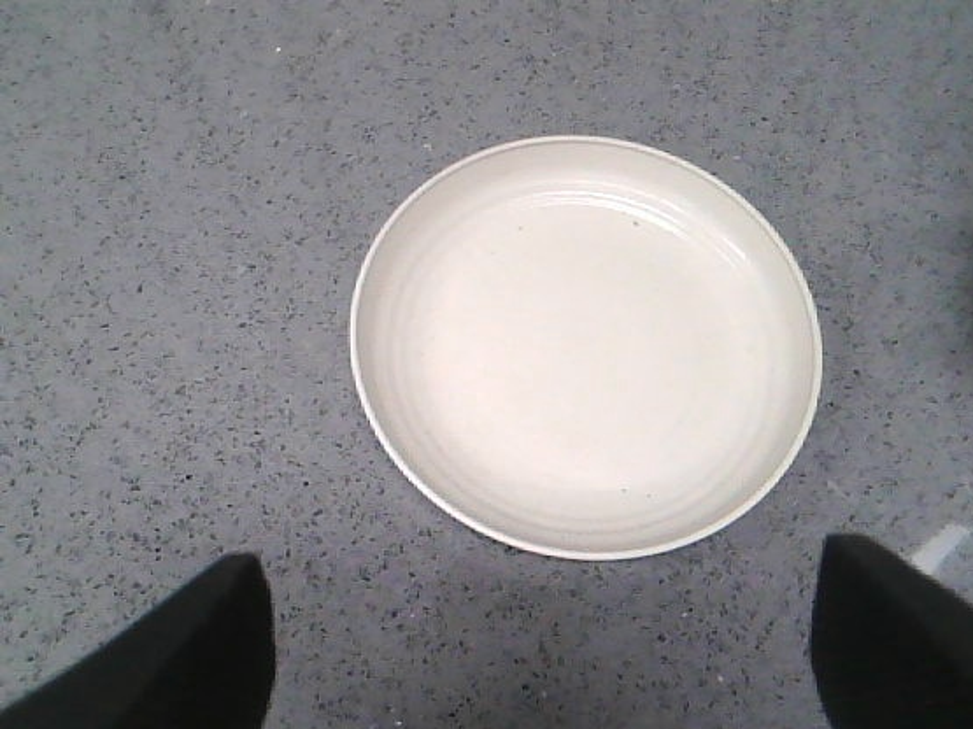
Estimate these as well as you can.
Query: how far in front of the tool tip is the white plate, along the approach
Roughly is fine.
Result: around 26 centimetres
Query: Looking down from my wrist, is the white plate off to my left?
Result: no
